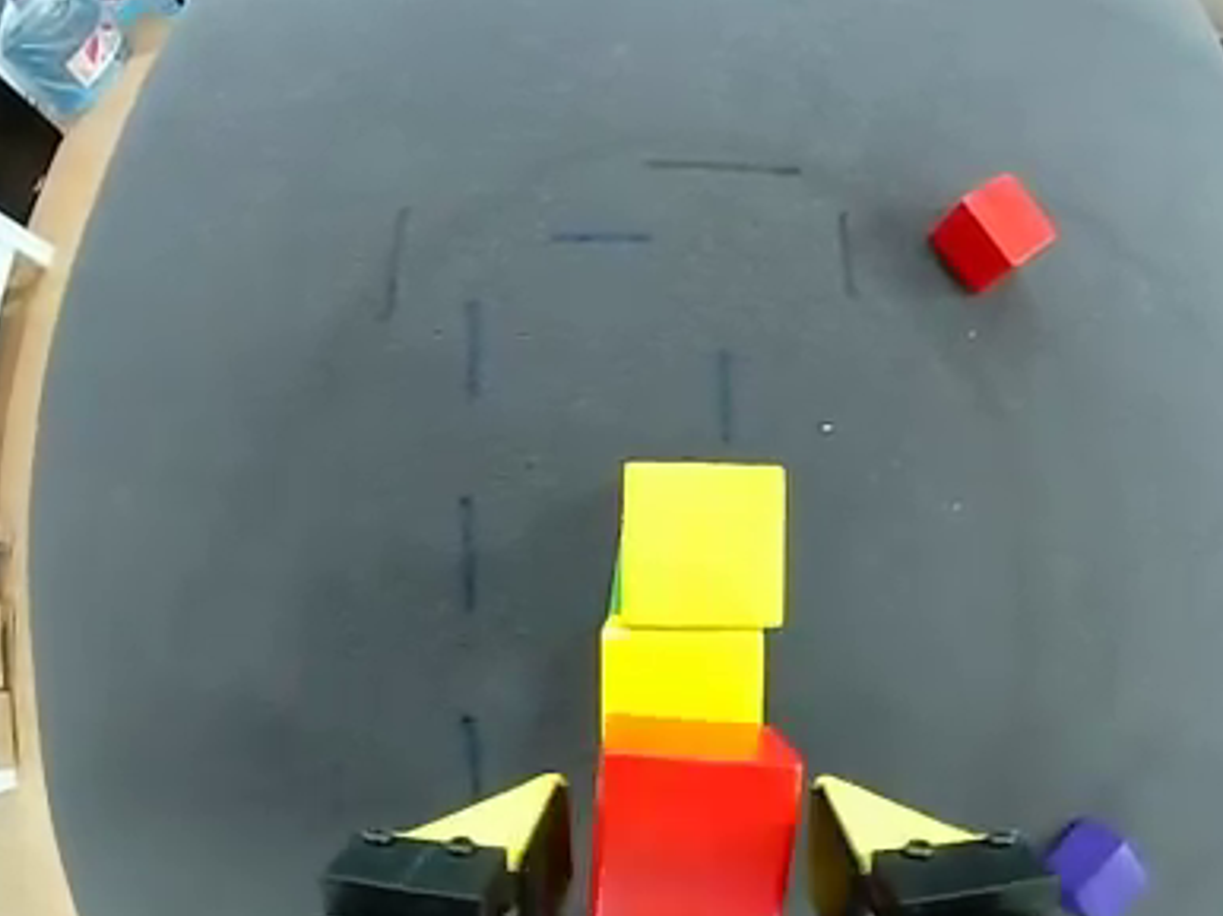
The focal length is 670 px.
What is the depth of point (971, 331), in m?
0.226
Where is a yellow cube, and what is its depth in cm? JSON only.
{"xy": [701, 521], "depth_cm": 12.3}
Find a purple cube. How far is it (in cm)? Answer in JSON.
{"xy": [1094, 866], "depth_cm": 19.2}
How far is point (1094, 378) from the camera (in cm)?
23.1
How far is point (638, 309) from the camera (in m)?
0.215
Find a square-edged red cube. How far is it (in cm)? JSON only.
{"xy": [701, 803], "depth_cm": 9.4}
